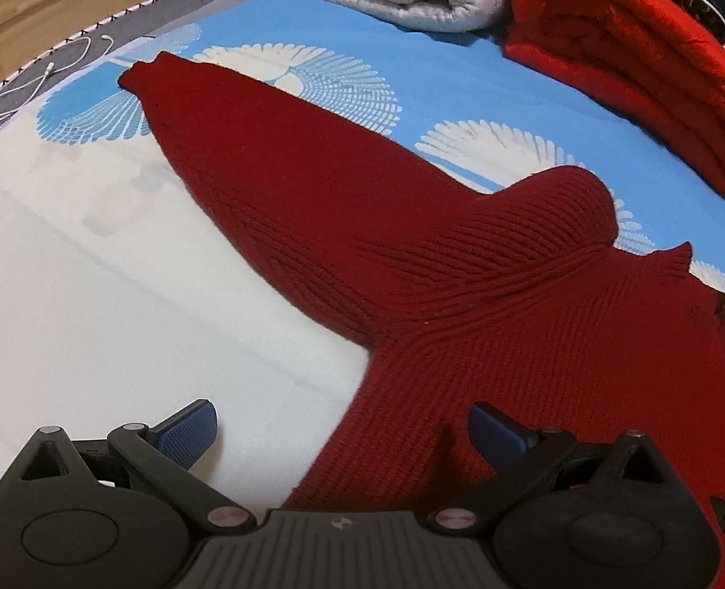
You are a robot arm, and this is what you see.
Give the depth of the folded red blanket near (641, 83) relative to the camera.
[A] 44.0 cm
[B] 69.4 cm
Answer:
[A] 44.0 cm
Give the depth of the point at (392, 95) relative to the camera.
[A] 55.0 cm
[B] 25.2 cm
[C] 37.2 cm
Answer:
[C] 37.2 cm
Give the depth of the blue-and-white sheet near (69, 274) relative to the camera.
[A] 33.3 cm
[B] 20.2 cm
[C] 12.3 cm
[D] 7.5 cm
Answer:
[B] 20.2 cm
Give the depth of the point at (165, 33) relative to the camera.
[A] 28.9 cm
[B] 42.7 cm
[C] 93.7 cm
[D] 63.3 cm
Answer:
[B] 42.7 cm
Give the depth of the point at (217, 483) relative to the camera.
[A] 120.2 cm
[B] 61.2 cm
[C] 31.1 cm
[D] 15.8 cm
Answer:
[D] 15.8 cm
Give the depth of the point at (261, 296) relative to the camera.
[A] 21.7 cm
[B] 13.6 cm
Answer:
[A] 21.7 cm
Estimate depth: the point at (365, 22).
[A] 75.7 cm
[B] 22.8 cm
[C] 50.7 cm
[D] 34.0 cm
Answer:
[C] 50.7 cm
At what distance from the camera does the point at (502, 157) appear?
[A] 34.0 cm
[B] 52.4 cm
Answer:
[A] 34.0 cm
